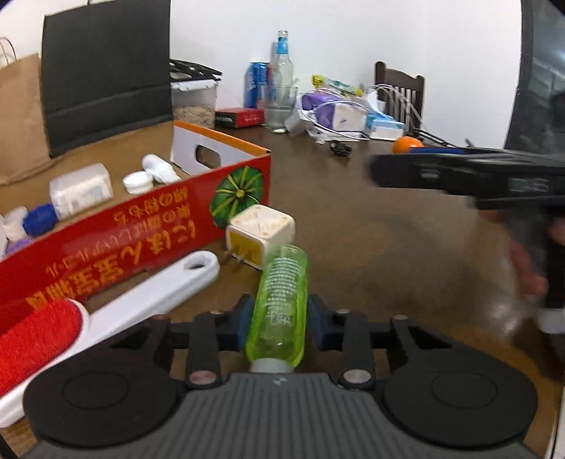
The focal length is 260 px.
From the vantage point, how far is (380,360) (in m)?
0.141

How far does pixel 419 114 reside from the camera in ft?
3.468

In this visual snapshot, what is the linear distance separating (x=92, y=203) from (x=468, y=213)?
52.0 centimetres

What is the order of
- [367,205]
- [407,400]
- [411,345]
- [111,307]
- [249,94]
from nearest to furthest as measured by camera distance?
[407,400] → [411,345] → [111,307] → [367,205] → [249,94]

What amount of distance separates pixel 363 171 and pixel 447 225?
170 millimetres

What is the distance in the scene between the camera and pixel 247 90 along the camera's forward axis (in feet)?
2.076

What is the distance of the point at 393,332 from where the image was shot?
87 mm

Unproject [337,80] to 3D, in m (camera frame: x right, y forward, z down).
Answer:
(0.202, 0.811, -0.555)

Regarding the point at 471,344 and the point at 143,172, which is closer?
the point at 471,344

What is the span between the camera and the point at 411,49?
0.968 meters

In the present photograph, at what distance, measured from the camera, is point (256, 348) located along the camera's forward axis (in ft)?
0.394

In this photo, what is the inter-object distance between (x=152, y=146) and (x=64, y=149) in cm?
19.7

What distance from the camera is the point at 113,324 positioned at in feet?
0.430

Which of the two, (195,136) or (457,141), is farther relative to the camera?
(457,141)

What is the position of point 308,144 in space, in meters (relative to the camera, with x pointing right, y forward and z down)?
(0.054, 0.504, -0.181)

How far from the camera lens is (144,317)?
0.146 meters

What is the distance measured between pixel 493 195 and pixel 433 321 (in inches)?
4.54

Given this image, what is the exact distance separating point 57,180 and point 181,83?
0.996 ft

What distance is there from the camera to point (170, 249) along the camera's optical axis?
199 millimetres

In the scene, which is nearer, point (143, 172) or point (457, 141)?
point (143, 172)

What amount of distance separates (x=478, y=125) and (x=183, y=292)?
150.0cm

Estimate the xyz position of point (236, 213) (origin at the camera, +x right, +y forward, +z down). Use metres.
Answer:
(-0.040, 0.235, -0.020)

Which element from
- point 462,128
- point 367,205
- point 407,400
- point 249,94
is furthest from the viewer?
point 462,128
